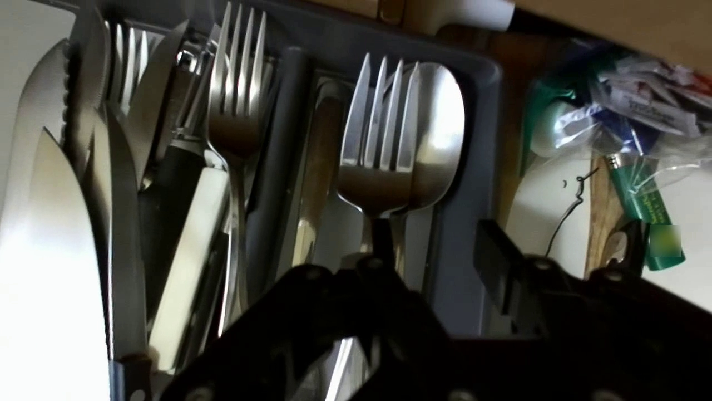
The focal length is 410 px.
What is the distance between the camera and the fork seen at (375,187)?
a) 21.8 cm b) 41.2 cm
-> a
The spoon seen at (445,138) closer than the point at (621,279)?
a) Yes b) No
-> b
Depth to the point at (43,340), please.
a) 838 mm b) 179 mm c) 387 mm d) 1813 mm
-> b
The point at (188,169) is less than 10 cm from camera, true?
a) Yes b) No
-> b
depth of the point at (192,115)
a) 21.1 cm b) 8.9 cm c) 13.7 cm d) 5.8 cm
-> a
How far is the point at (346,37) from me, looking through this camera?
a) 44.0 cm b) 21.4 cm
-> b
